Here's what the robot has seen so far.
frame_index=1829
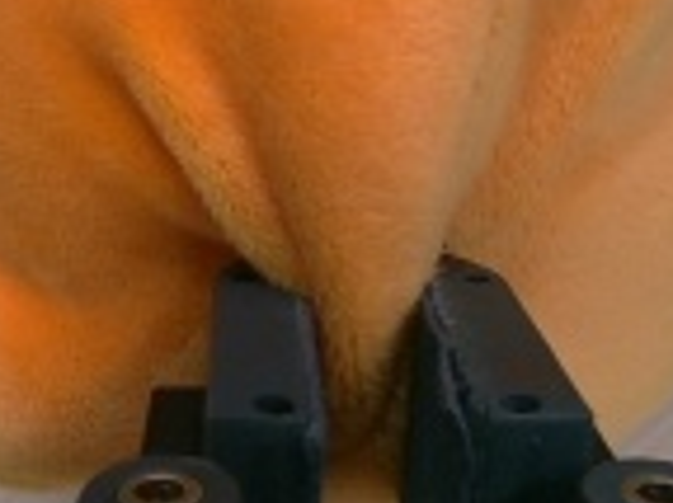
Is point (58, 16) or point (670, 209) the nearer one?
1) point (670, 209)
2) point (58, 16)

2

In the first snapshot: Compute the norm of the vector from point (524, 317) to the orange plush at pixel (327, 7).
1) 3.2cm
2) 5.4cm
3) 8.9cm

1

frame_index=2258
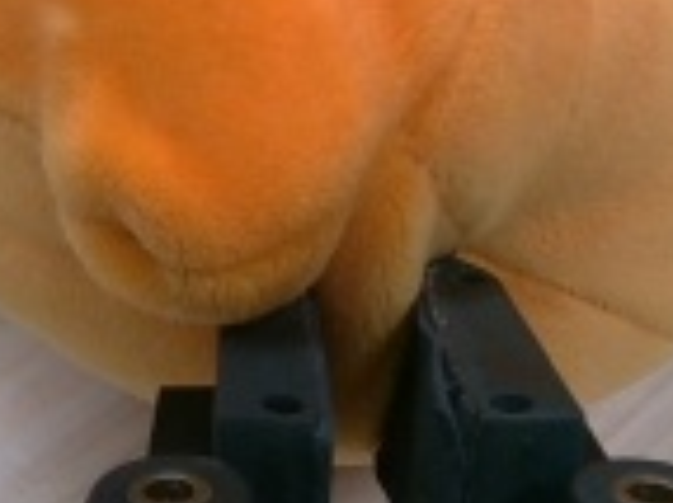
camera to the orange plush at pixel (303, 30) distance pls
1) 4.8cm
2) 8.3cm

2

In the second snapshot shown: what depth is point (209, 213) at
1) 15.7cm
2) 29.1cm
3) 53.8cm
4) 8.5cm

4

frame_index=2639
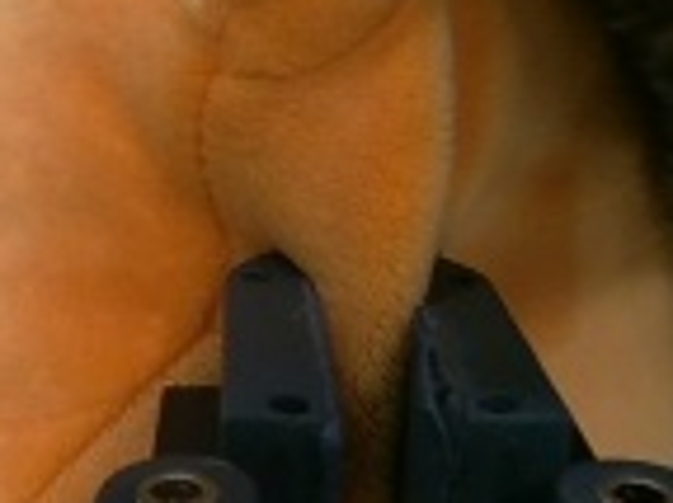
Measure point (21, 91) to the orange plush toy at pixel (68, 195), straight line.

1.1cm

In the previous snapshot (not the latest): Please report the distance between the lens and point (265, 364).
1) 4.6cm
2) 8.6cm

2

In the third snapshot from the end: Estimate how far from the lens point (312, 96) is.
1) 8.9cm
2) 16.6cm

1

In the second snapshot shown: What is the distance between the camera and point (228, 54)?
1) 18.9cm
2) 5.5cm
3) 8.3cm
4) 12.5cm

3

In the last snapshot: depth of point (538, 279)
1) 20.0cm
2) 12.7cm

2

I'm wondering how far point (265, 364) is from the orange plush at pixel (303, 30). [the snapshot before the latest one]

2.8cm

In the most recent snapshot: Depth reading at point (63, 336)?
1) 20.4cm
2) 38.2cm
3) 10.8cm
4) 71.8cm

3

